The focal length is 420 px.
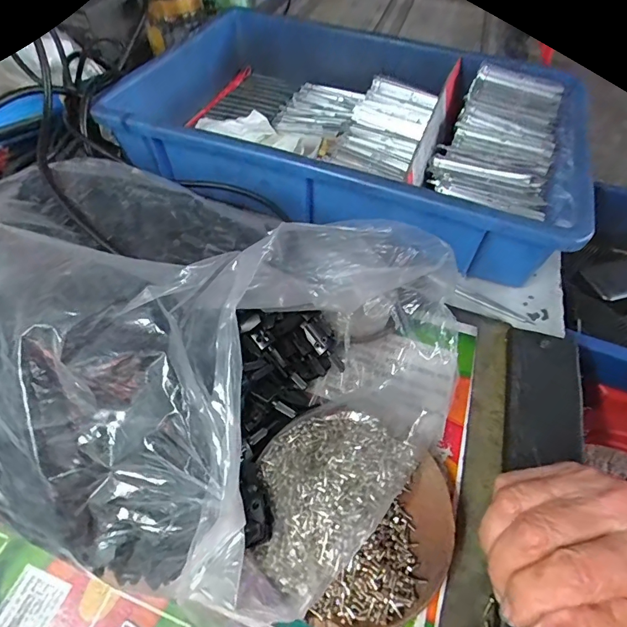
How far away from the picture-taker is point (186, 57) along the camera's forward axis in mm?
462

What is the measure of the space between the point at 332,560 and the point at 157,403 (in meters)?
0.12

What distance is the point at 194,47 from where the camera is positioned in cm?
47.2

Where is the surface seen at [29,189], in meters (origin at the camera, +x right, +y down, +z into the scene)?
(-0.179, -0.078, 0.260)

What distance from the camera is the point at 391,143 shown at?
16.97 inches

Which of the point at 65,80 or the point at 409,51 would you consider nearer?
the point at 65,80

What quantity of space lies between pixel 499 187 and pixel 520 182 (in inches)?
0.73

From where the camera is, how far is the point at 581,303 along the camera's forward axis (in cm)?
45.7

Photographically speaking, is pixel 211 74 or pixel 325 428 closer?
pixel 325 428

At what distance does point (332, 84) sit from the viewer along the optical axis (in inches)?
21.98

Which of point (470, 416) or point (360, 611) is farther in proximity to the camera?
point (470, 416)

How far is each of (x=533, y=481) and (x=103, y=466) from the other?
21.0cm

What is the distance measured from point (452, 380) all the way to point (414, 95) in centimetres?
36.0

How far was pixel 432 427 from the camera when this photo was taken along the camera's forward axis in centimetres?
28.3

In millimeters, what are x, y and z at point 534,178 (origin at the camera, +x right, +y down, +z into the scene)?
(197, -120, 373)

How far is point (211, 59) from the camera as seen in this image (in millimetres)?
508

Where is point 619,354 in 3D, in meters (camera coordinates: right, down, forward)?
(0.291, 0.039, 0.398)

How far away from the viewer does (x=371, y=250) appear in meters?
0.22

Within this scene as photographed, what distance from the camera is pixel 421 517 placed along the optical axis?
23.9 centimetres

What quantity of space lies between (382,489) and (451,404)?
8.8 cm

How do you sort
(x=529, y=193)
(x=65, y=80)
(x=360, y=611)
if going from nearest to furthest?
(x=360, y=611)
(x=529, y=193)
(x=65, y=80)

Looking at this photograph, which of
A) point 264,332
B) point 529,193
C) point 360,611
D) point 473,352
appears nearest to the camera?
point 360,611

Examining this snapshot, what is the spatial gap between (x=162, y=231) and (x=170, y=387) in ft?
0.46
